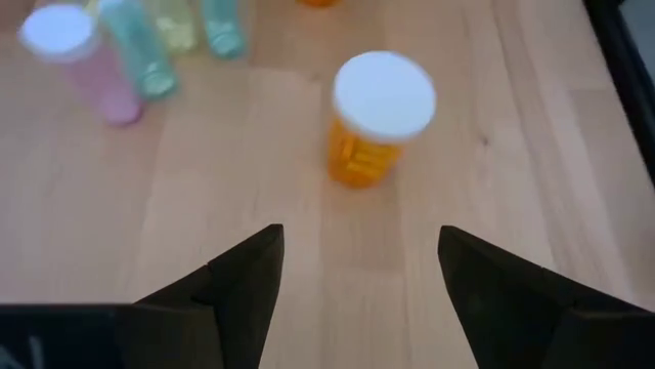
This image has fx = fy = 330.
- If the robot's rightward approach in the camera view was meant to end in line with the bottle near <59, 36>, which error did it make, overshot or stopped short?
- overshot
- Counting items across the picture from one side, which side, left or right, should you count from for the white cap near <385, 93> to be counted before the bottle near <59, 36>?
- right
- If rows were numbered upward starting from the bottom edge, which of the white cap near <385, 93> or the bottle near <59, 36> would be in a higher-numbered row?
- the bottle
